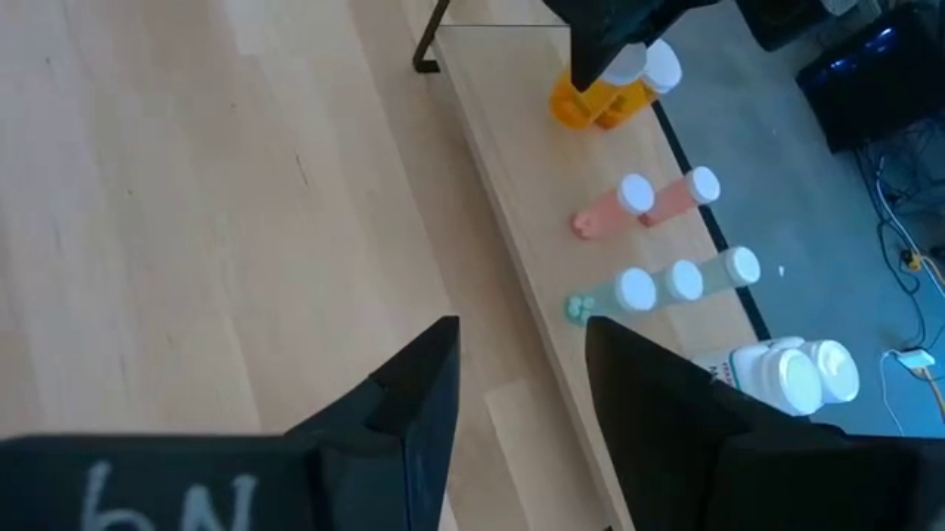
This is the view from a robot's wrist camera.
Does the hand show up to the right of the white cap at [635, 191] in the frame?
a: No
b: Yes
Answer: a
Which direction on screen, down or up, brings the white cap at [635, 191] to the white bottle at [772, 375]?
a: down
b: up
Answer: a
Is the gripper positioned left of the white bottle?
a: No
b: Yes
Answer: b
